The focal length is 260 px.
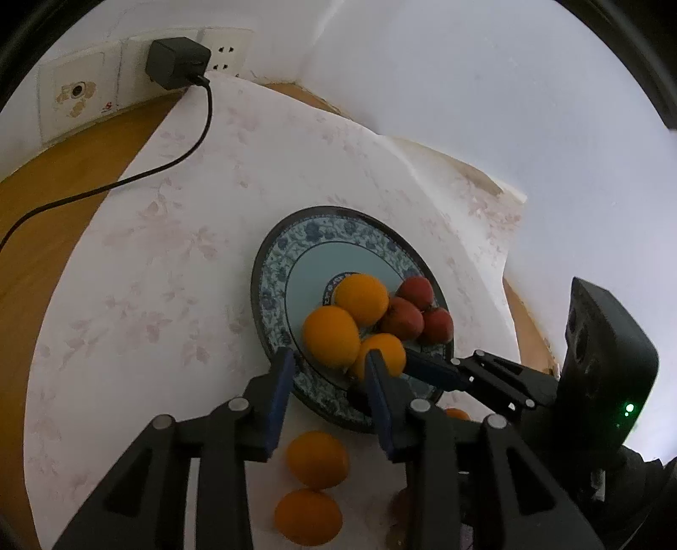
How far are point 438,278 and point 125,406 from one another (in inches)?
11.95

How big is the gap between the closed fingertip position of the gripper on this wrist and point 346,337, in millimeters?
17

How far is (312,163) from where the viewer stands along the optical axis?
0.252m

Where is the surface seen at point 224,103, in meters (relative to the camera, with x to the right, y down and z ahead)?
(-0.107, -0.190, 0.198)

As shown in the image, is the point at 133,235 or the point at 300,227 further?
the point at 300,227

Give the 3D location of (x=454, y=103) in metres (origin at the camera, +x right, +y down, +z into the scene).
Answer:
(0.186, -0.276, 0.278)

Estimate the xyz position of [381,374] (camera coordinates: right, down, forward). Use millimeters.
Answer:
(21, 34, 99)

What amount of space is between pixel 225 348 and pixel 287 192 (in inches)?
5.84

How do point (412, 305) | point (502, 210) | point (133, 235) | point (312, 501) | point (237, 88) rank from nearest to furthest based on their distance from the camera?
point (312, 501) → point (133, 235) → point (412, 305) → point (237, 88) → point (502, 210)

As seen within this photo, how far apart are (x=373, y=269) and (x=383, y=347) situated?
8.8 cm

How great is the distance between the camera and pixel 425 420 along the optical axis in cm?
6.9

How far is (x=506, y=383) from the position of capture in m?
0.141

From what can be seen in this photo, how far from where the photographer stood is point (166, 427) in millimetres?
62

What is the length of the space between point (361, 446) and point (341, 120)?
37.0 centimetres

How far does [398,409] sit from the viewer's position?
0.078 m

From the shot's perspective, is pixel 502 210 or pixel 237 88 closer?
pixel 237 88

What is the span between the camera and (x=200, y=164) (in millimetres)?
183

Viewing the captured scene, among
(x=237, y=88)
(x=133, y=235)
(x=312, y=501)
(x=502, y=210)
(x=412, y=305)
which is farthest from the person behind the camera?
(x=502, y=210)

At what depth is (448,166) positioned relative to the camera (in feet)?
1.123

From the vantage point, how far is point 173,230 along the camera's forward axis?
150mm

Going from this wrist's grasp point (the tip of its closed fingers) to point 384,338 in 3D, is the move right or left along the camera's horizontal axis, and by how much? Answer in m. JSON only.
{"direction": "right", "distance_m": 0.033}

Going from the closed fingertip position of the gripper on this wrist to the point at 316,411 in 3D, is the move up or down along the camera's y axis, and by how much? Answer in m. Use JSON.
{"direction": "down", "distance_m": 0.029}

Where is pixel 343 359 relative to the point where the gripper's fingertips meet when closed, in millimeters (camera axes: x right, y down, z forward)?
(8, 5, 13)

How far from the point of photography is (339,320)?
0.470ft

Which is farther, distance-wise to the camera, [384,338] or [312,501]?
[384,338]

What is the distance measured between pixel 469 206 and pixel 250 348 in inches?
15.58

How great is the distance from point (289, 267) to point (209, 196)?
0.087 meters
